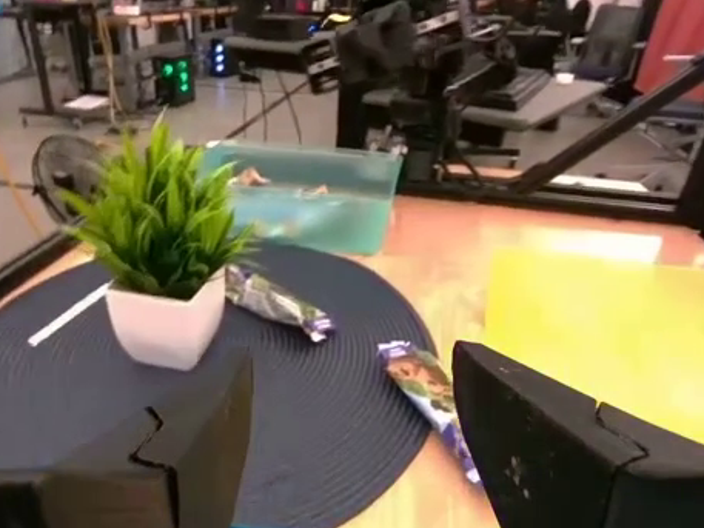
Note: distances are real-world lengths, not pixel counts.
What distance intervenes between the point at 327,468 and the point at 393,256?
30.4 centimetres

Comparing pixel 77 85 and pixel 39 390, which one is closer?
pixel 39 390

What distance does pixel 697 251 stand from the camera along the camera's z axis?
2.128 ft

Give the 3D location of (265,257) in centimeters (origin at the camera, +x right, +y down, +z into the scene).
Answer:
(-9.5, -0.6, 53.9)

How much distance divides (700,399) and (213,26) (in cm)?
480.7

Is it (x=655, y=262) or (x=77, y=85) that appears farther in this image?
(x=77, y=85)

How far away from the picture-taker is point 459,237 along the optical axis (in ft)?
2.085

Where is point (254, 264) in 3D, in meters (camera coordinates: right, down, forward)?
(-0.105, 0.000, 0.526)

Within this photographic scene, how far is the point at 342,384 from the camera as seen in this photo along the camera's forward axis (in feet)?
1.242

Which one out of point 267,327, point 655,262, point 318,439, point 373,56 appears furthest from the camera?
point 655,262

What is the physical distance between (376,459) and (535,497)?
258 millimetres

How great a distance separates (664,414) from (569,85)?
1154 millimetres

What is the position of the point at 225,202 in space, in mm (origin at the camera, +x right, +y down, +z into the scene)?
(-89, -43, 342)

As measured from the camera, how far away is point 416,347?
39.7cm

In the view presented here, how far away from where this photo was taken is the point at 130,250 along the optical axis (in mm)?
320

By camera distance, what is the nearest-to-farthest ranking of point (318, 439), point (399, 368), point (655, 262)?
point (318, 439) → point (399, 368) → point (655, 262)

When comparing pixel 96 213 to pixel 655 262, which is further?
pixel 655 262

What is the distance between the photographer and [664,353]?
443 millimetres

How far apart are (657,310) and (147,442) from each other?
49.3cm

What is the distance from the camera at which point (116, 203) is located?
0.313m

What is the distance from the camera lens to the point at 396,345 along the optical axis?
399mm

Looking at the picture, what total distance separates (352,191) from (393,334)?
325 millimetres

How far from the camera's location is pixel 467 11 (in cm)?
50.2
